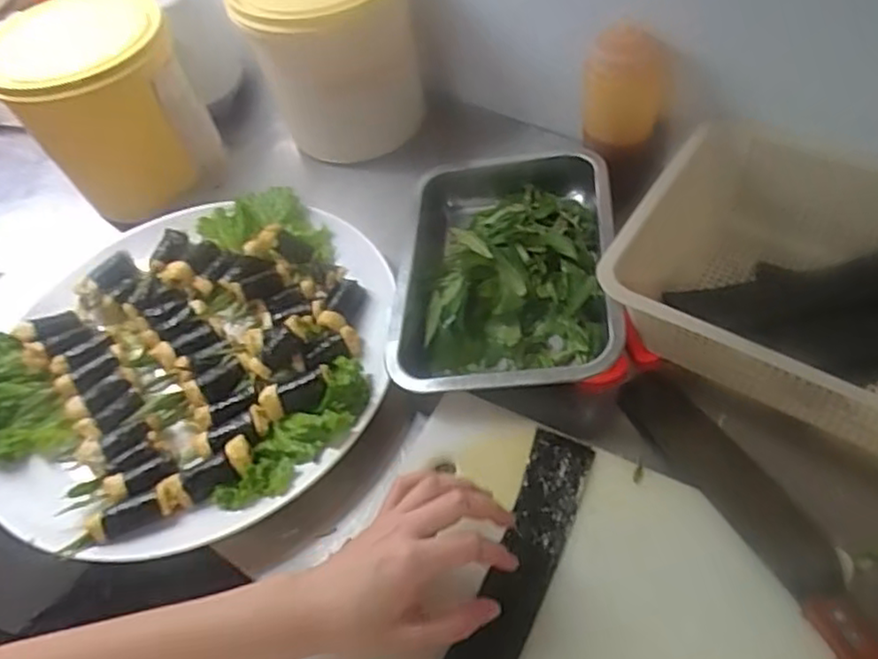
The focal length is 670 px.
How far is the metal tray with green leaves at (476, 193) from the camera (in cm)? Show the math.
Edge pixels: (504, 158), (504, 389)
Actual span ~ 21.3 cm
Span in pixels = 389 - 158 = 231 px
Distance from the camera = focal length * actual span / span in pixels = 670 * 21.3 / 231 = 61.8 cm
